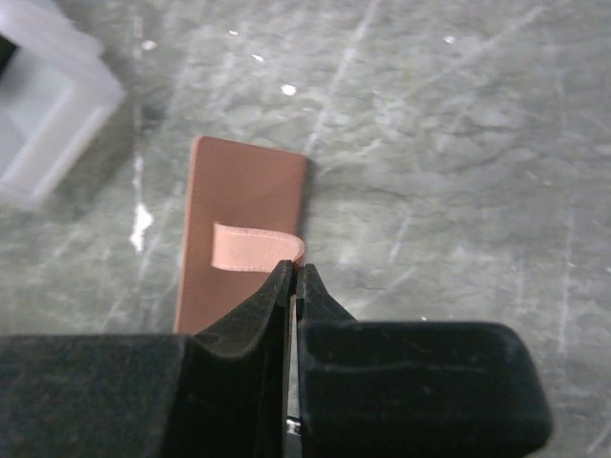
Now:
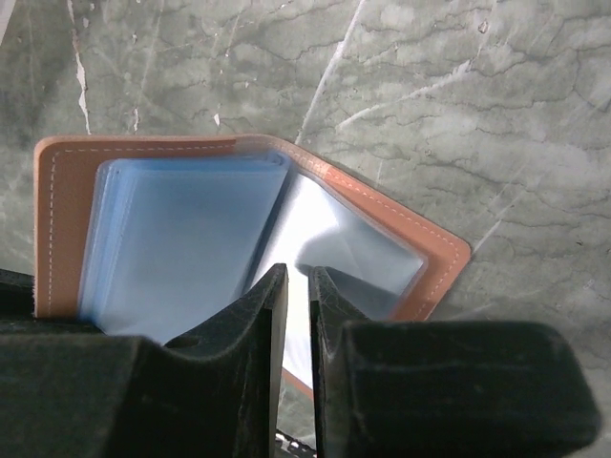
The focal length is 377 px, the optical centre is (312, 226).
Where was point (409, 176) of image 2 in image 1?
[358, 200]
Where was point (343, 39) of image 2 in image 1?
[314, 132]
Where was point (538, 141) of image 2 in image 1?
[419, 172]
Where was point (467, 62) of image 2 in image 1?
[378, 138]
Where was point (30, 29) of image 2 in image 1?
[102, 138]
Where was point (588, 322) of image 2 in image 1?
[465, 266]
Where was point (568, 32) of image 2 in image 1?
[420, 123]
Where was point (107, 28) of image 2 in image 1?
[164, 134]
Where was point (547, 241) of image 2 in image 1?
[434, 224]
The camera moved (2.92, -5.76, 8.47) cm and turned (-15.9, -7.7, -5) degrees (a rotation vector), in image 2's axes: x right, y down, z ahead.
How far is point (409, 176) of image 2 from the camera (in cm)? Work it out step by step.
In image 1: (358, 200)
Lens distortion: small
With the camera's turn undone = (358, 200) rotated by (15.9, 7.7, 5) degrees = (422, 95)
Shift in y = 95 - 176 = -81 px
Pixels from centre = 95 - 226 = -131 px
Depth = (focal length · move down - pixels from centre · move ahead) / shift = (377 · (-5.76) - (-131) · 8.47) / (-81) = (-2171.52 - (-1109.57)) / (-81) = -1061.95 / (-81) = 13.1 cm
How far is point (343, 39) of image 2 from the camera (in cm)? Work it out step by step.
In image 1: (314, 132)
Lens distortion: small
With the camera's turn undone = (314, 132) rotated by (15.9, 7.7, 5) degrees = (383, 10)
Shift in x = 383 - 343 = 40 px
Pixels from centre = 383 - 312 = 71 px
Depth = (focal length · move right - pixels from centre · move ahead) / shift = (377 · 2.92 - 71 · 8.47) / 40 = (1100.84 - 601.37) / 40 = 499.47 / 40 = 12.5 cm
